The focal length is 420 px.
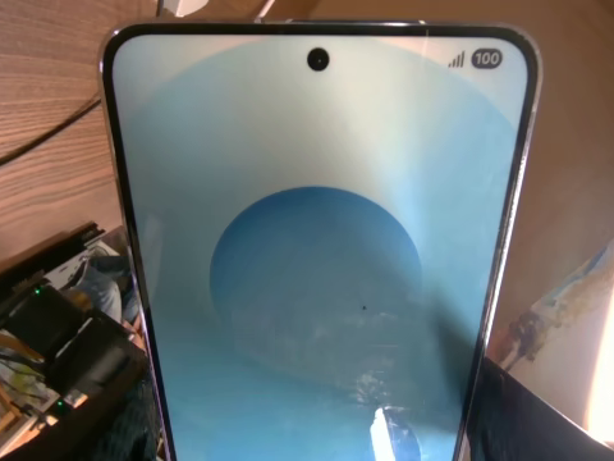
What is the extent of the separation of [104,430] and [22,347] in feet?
1.621

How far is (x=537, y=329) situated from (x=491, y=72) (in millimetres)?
2539

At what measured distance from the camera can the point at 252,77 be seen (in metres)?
0.066

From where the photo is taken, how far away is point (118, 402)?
74 millimetres

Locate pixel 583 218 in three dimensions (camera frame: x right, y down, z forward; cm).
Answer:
(58.7, -2.6, 85.8)

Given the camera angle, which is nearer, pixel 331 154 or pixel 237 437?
pixel 331 154

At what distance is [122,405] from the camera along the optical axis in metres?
0.076

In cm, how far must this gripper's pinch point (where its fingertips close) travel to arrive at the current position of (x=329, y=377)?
1.2

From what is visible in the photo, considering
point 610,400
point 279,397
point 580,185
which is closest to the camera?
point 279,397

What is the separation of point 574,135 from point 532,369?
1692 mm

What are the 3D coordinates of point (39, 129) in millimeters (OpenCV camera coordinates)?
(-206, -78, 322)

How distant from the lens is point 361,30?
0.063 metres

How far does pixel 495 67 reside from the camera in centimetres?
6.5

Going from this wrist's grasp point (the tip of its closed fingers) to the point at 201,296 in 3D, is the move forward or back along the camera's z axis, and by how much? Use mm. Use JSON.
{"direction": "back", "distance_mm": 17}

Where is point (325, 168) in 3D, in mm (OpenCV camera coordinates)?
(3, -10, 70)

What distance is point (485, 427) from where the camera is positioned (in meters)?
0.083

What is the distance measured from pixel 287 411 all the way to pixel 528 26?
876mm

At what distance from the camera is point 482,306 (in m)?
0.079

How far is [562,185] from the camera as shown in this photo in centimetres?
83.9

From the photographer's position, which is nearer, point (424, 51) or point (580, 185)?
point (424, 51)

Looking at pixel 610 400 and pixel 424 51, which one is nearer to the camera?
pixel 424 51

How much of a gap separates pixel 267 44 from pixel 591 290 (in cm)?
255.5

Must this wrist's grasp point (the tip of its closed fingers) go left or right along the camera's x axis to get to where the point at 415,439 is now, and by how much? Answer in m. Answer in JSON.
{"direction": "right", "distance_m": 0.023}

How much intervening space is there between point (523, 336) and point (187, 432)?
253.0 centimetres

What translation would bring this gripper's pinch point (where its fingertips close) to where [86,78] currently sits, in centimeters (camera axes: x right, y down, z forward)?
(-17.4, -15.3, 23.2)

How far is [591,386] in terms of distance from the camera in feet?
5.488

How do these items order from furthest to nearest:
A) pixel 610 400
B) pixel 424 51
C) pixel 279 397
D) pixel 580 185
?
pixel 610 400, pixel 580 185, pixel 279 397, pixel 424 51
